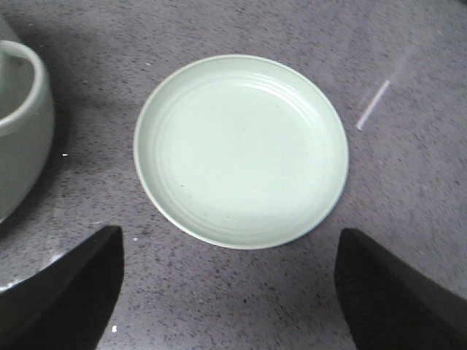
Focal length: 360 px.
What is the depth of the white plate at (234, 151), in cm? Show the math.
Real size: about 19.6 cm
Edge pixels: (134, 151), (347, 151)
Size in pixels = 347 - 134 = 213 px
Depth = focal length * real size / size in pixels = 360 * 19.6 / 213 = 33.1 cm
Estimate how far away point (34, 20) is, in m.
0.409
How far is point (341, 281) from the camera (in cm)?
11.0
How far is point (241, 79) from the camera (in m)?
0.378
